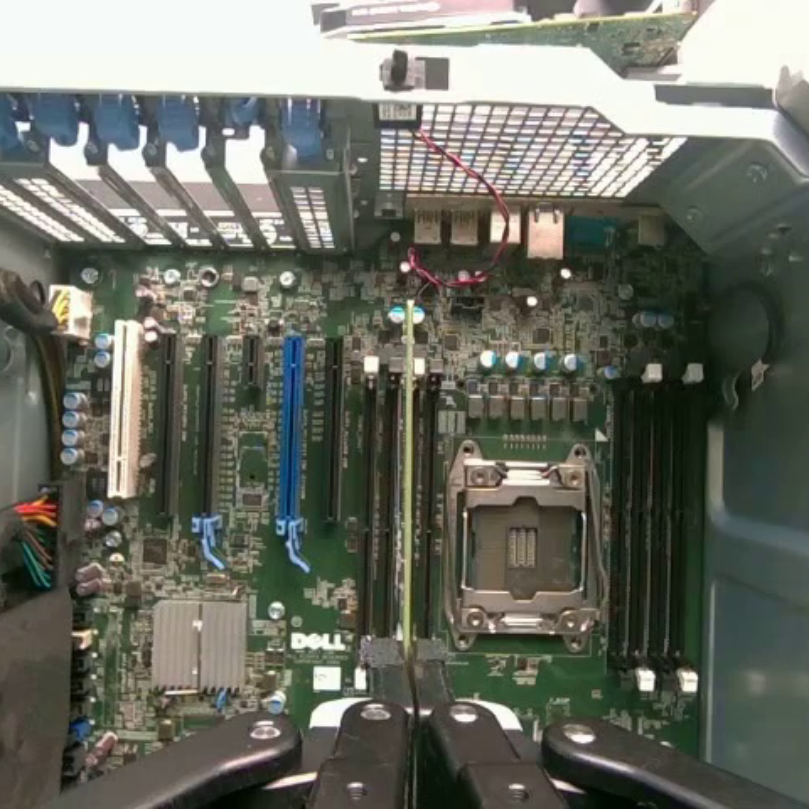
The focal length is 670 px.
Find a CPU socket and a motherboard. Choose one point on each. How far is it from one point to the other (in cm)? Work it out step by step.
CPU socket: pixel (521, 565), depth ≈ 32.8 cm
Motherboard: pixel (334, 454), depth ≈ 32.5 cm
Difference in the image plane ≈ 10.8 cm
Depth difference = 32.8 - 32.5 = 0.3 cm
Distance = √(difference in the image plane² + depth difference²) = √(10.8² + 0.3²) = 10.8 cm
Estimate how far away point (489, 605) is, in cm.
32.5
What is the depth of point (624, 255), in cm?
33.6
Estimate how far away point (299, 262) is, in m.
0.336
